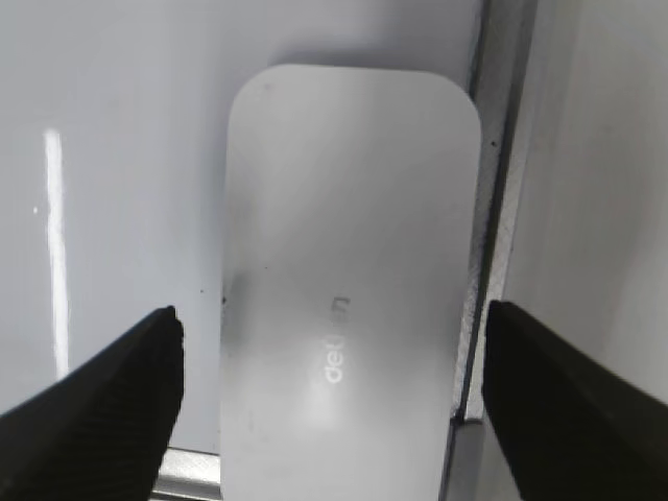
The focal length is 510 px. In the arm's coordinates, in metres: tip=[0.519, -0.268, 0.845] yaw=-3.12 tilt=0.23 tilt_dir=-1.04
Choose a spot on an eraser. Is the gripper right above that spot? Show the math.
Eraser: at (350, 282)
Going straight down, the gripper lands at: (337, 311)
Error right in the picture ≈ 0.003 m
Error up in the picture ≈ 0.008 m
Picture right, in the arm's axes = (cos(yaw), sin(yaw)) = (cos(-3.12), sin(-3.12)) = (-1.000, -0.022)
Picture up, in the arm's axes = (-sin(yaw), cos(yaw)) = (0.022, -1.000)
Move = error right · picture right + error up · picture up = 0.003 · (-1.000, -0.022) + 0.008 · (0.022, -1.000) = (-0.003, -0.008) m
Target = tip + move = (0.519, -0.268) + (-0.003, -0.008) = (0.516, -0.276) m
Length of the move = √((-0.003)² + (-0.008)²) = 0.009 m
Lined up (within 0.02 m)? 0.009 < 0.02, so yes
